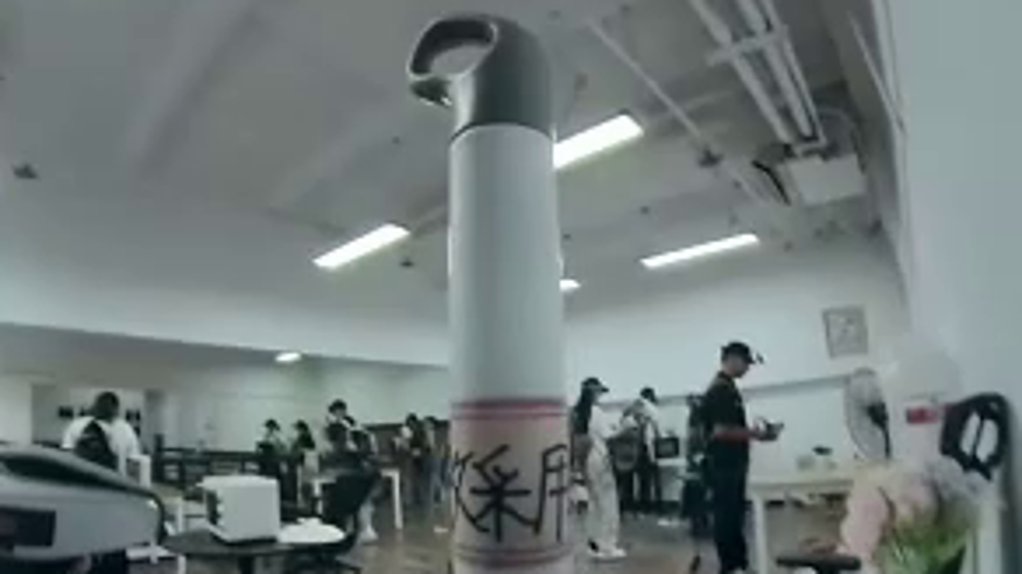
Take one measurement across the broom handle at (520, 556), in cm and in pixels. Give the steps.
Real size ≈ 2.3 cm
Endpoints: (452, 562), (571, 553)
Size in pixels = √((571 - 452)² + (562 - 553)²) = 119 px
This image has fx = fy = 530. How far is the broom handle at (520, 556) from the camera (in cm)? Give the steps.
Depth = focal length · real size / size in pixels = 530 · 2.3 / 119 = 10.2 cm
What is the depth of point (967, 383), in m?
1.44
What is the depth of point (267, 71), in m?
3.46
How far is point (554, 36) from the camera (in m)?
3.23
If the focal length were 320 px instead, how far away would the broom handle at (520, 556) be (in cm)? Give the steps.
Depth = focal length · real size / size in pixels = 320 · 2.3 / 119 = 6.2 cm
